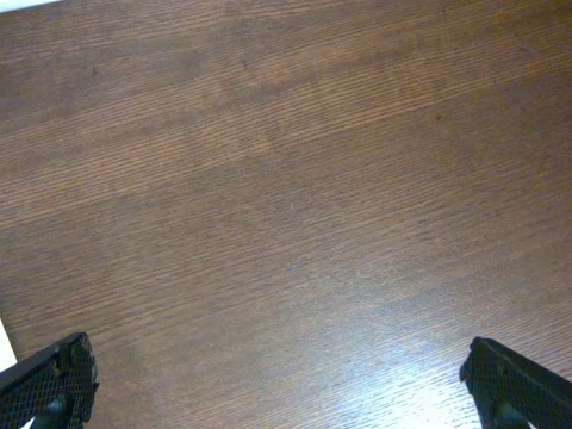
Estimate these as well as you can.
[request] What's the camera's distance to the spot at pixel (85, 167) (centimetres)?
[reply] 27.9 cm.
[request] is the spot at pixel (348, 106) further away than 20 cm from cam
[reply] Yes.
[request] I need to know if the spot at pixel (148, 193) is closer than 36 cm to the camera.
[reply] Yes.
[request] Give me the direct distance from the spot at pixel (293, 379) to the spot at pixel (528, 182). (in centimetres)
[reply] 25.9 cm.
